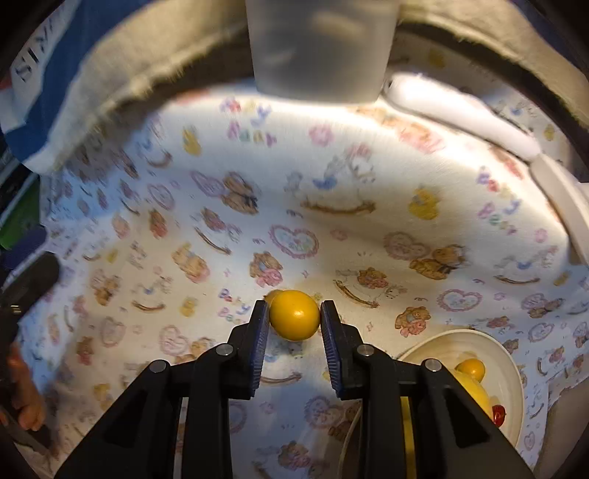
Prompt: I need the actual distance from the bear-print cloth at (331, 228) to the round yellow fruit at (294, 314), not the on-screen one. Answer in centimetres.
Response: 5.5

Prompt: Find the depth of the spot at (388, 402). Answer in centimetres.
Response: 5.0

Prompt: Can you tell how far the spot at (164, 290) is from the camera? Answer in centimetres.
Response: 18.5

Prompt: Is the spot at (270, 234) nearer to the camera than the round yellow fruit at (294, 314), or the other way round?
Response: round yellow fruit at (294, 314)

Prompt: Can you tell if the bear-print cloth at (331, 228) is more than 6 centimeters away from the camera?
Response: Yes

